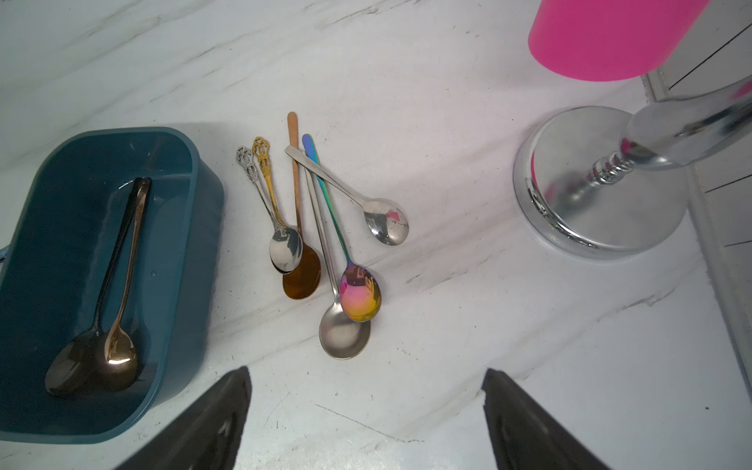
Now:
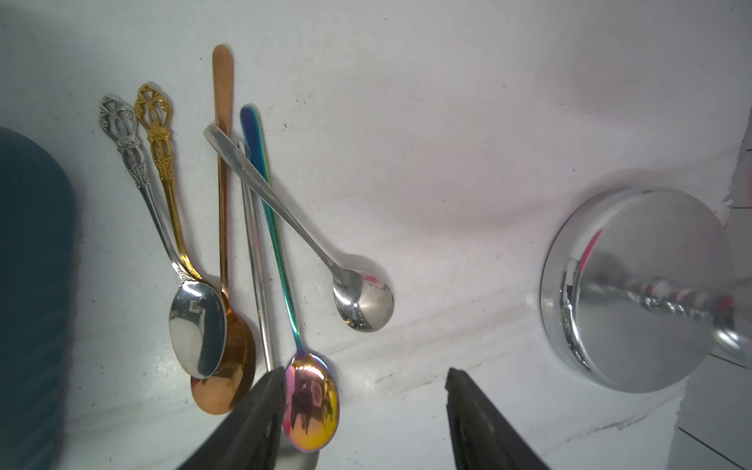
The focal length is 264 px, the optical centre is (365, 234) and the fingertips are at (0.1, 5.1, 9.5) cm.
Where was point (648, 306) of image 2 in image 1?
[604, 182]
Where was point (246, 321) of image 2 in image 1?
[314, 250]
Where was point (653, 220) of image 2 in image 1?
[574, 125]
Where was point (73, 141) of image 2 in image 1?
[223, 170]
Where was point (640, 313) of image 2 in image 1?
[599, 189]
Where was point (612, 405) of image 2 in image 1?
[630, 282]
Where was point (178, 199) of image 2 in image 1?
[272, 187]
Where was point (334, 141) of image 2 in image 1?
[353, 140]
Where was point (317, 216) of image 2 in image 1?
[349, 180]
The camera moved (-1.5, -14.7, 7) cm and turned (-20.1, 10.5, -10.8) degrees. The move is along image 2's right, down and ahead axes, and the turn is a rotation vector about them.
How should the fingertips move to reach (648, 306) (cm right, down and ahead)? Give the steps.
In image 1: (604, 182)
Lens distortion: small
Without the rotation = (604, 182) rotated by (20.1, -10.5, 10.8) degrees = (559, 133)
Disparity in y = 133 - 306 = -173 px
Pixels from centre = 133 - 234 = -101 px
Depth = (focal length × move down - pixels from centre × move ahead) / disparity = (264 × (-14.7) - (-101) × 7) / (-173) = (-3880.8 - (-707)) / (-173) = -3173.8 / (-173) = 18.3 cm
Right of the camera ≈ 19.7 cm
Down from the camera ≈ 4.6 cm
Offset = (right, down, depth) - fingertips = (19.7, 4.6, 18.3) - (0.1, 5.1, 9.5) = (19.6, -0.5, 8.8) cm
Between the fingers? no
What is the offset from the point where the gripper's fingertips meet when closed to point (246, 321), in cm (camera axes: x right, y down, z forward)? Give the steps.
In image 1: (314, 250)
Lens distortion: small
Without the rotation = (314, 250) rotated by (20.1, -10.5, 10.8) degrees = (264, 137)
Disparity in y = 137 - 321 = -184 px
Pixels from centre = 137 - 234 = -97 px
Depth = (focal length × move down - pixels from centre × move ahead) / disparity = (264 × (-14.7) - (-97) × 7) / (-184) = (-3880.8 - (-679)) / (-184) = -3201.8 / (-184) = 17.4 cm
Right of the camera ≈ -7.8 cm
Down from the camera ≈ 5.3 cm
Offset = (right, down, depth) - fingertips = (-7.8, 5.3, 17.4) - (0.1, 5.1, 9.5) = (-7.9, 0.2, 7.9) cm
Between the fingers? no
